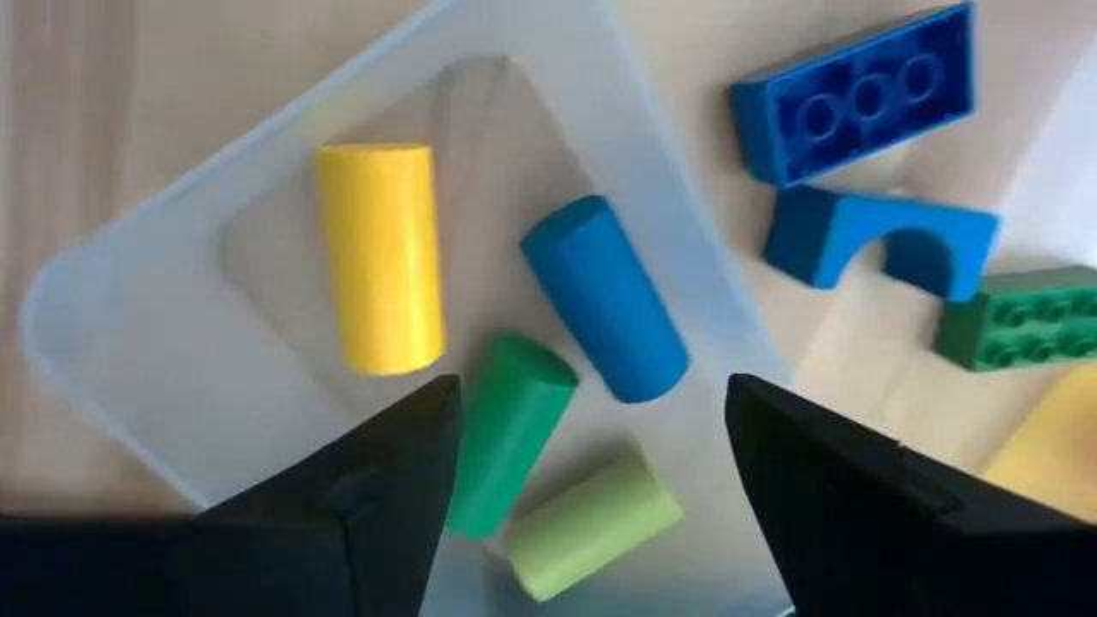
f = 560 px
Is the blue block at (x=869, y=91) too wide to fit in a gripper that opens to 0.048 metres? no
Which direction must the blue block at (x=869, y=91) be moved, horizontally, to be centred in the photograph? left
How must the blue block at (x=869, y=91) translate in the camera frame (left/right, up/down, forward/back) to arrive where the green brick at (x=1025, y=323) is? 0.080 metres right / 0.069 metres down / 0.039 metres forward
